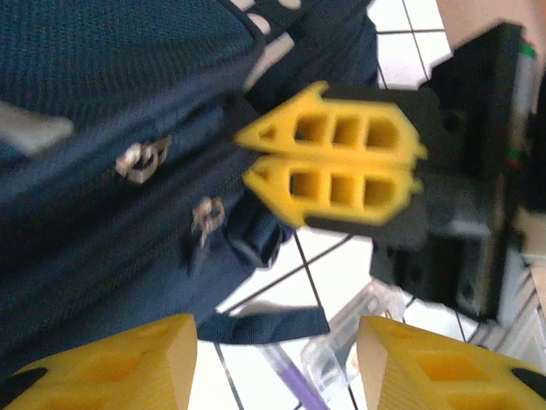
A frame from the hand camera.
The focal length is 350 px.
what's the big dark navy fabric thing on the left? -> a bag, probably a backpack
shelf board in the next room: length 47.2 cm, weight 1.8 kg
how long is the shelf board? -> 47.2 cm
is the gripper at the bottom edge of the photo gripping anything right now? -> no, there's nothing held between its two yellow fingers.
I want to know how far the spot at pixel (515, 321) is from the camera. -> That's 20.5 in.
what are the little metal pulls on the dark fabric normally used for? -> they're used to open and close zippers.
